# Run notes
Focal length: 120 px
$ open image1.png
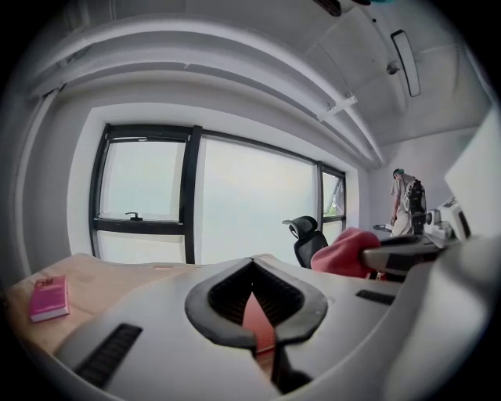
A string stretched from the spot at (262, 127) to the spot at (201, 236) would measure 44.9 inches.
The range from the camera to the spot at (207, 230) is 41.4 inches.
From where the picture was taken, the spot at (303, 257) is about 20.8 inches away.
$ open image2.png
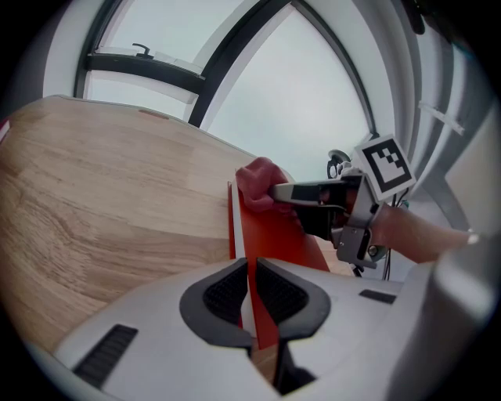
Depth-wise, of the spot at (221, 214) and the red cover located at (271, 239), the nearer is the red cover located at (271, 239).
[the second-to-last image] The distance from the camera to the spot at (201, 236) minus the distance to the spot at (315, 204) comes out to -23.3 inches.
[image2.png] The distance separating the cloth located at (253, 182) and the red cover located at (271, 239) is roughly 3.3 inches.
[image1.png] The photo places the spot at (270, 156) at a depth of 53.3 inches.
